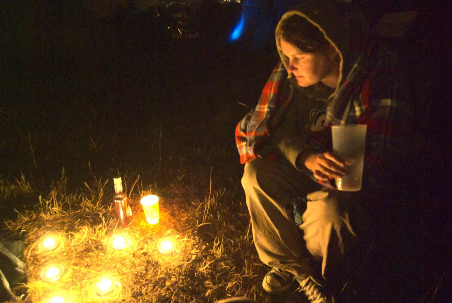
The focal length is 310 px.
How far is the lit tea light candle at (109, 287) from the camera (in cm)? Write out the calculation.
Endpoints: (94, 286), (121, 286)
Real size: about 16.6 cm
Size in pixels = 121 - 94 = 27 px
Distance from the camera = focal length * real size / size in pixels = 310 * 16.6 / 27 = 190.6 cm
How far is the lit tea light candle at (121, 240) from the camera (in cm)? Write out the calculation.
Endpoints: (110, 241), (130, 241)
Real size: about 14.8 cm
Size in pixels = 130 - 110 = 20 px
Distance from the camera = focal length * real size / size in pixels = 310 * 14.8 / 20 = 229.4 cm
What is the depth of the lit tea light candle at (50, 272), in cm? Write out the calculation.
Endpoints: (40, 272), (63, 272)
Real size: about 14.9 cm
Size in pixels = 63 - 40 = 23 px
Distance from the camera = focal length * real size / size in pixels = 310 * 14.9 / 23 = 200.8 cm
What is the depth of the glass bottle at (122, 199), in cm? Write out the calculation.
Endpoints: (115, 177), (126, 226)
Real size: about 39.3 cm
Size in pixels = sqrt((126 - 115)^2 + (226 - 177)^2) = 50 px
Distance from the camera = focal length * real size / size in pixels = 310 * 39.3 / 50 = 243.7 cm
